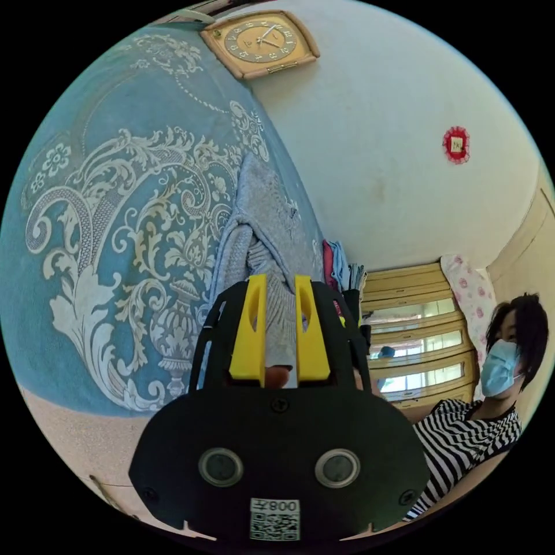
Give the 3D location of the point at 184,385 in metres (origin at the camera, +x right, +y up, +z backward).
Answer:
(-0.123, -0.135, -0.164)

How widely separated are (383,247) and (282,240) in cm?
160.6

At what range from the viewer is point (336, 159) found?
797 mm

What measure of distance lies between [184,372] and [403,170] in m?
1.446

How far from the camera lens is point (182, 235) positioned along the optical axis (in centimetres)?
20.3

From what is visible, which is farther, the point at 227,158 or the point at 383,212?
the point at 383,212

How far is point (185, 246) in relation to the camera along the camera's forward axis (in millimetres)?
208

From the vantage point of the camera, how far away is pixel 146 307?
0.476 ft

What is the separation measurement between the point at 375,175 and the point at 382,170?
0.201 ft

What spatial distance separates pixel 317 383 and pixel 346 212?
4.573ft

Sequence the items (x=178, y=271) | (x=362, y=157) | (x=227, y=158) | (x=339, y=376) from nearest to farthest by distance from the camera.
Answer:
(x=339, y=376) → (x=178, y=271) → (x=227, y=158) → (x=362, y=157)

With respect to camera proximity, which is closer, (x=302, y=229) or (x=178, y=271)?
(x=178, y=271)

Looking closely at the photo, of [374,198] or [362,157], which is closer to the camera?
[362,157]

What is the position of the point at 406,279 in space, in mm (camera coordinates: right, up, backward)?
(1671, 27, -1748)

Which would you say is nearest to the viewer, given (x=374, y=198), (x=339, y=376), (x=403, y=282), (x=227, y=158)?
(x=339, y=376)

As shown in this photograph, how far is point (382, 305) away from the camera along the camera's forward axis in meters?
1.772

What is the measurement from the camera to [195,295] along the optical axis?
0.708 feet

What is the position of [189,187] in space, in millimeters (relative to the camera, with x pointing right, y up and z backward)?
(-145, 153, -213)

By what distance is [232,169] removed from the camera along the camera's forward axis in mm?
323

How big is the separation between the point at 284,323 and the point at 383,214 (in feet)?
4.388

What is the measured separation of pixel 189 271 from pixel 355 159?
3.668 feet

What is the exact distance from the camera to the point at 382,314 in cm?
177.0

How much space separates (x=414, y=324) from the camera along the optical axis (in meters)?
1.520
